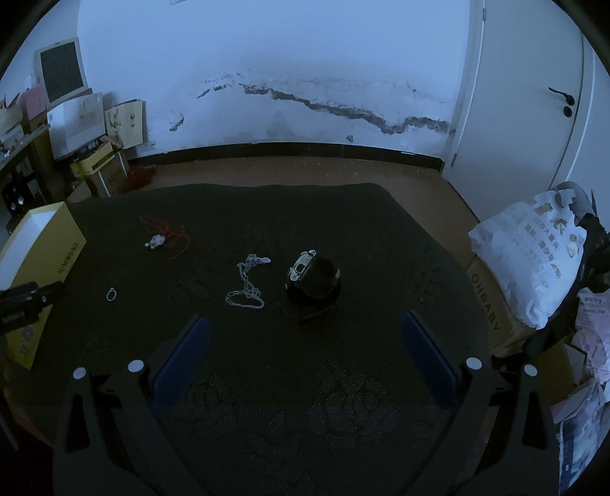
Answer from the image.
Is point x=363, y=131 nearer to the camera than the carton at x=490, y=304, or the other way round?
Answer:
The carton at x=490, y=304.
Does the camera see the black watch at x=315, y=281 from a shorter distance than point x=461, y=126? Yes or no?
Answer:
Yes.
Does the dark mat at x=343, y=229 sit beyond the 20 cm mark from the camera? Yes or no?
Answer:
Yes.
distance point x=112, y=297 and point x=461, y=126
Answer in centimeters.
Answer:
190.1 cm.
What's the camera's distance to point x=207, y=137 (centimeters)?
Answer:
140.5 cm.
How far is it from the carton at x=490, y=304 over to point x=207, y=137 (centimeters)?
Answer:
183.8 cm.
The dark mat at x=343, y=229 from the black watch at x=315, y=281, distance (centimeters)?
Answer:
13.9 cm.
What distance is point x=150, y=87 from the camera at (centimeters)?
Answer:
104.8 cm.
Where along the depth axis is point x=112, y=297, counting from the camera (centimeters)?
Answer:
25.9 cm.
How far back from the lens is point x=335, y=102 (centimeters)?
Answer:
128.3 cm.
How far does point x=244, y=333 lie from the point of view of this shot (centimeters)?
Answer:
24.9 cm.
